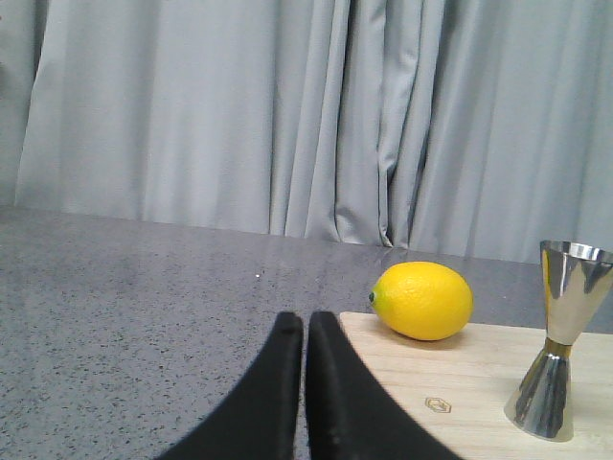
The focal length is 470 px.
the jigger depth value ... 294 mm
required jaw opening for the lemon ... 86 mm
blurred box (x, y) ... blurred box not visible
